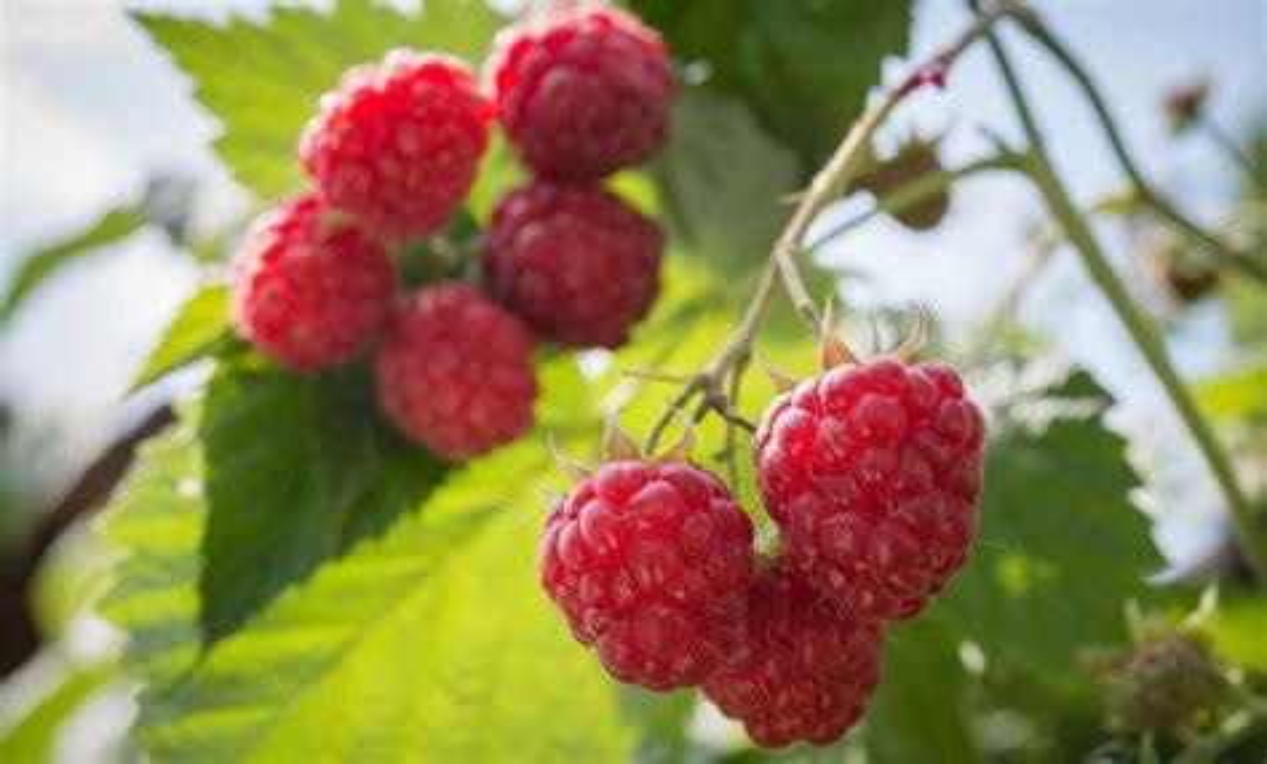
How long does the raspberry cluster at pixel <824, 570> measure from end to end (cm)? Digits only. 3.8
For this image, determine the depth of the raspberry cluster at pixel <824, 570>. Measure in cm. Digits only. 23.8
